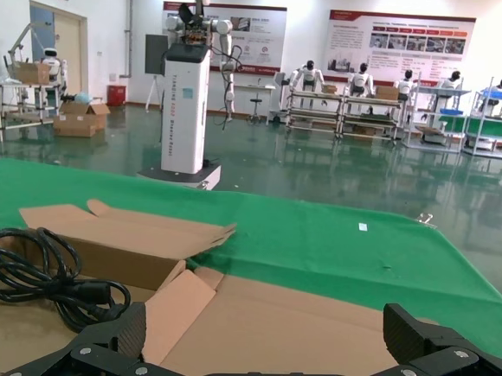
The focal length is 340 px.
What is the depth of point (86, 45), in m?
6.07
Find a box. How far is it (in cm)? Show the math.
Location: (32, 73)
Edges: (8, 71), (49, 74)
Apparent size = √((49 - 8)² + (74 - 71)²) = 41 px
Physical size ≈ 54.4 cm
Depth = focal length · physical size / apparent size = 340 · 54.4 / 41 = 451.1 cm
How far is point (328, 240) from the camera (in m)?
0.63
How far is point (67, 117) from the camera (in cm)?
469.1
